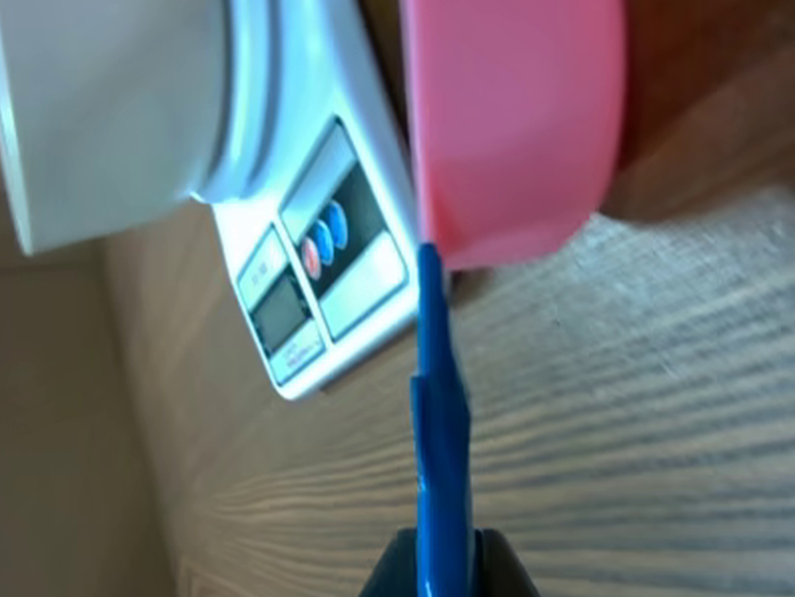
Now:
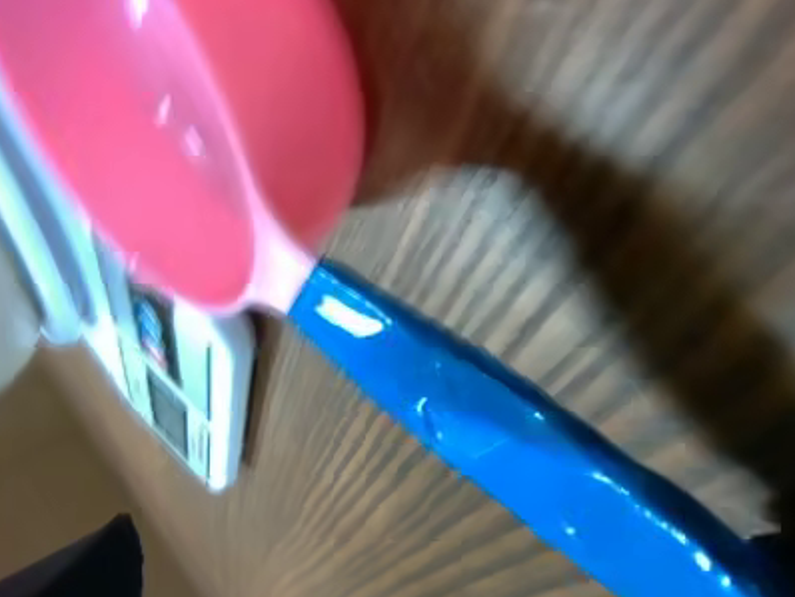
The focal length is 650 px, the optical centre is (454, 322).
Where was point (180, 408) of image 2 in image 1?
[302, 316]
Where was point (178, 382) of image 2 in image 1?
[321, 294]
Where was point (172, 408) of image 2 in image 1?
[290, 311]
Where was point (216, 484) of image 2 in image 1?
[288, 392]
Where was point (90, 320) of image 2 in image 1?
[247, 194]
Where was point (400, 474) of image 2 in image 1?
[542, 481]
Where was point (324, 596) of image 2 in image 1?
[333, 535]
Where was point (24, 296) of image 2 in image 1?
[214, 151]
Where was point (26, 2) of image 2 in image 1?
out of view
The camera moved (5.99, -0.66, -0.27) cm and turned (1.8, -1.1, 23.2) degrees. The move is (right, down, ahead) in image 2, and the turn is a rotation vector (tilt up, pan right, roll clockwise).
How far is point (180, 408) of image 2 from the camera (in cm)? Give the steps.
In image 1: (302, 316)
Lens distortion: small
Without the rotation = (302, 316) rotated by (-1.8, 1.1, -23.2) degrees = (328, 394)
Disparity in x = 328 - 180 = 148 px
Pixels from centre = 328 - 454 = -126 px
Depth = (focal length × move right - pixels from centre × move ahead) / disparity = (650 × 5.99 - (-126) × (-0.27)) / 148 = (3893.5 - 34.02) / 148 = 3859.48 / 148 = 26.1 cm
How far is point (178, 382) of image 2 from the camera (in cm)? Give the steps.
In image 1: (321, 294)
Lens distortion: small
Without the rotation = (321, 294) rotated by (-1.8, 1.1, -23.2) degrees = (337, 366)
Disparity in x = 337 - 178 = 159 px
Pixels from centre = 337 - 454 = -117 px
Depth = (focal length × move right - pixels from centre × move ahead) / disparity = (650 × 5.99 - (-117) × (-0.27)) / 159 = (3893.5 - 31.59) / 159 = 3861.91 / 159 = 24.3 cm
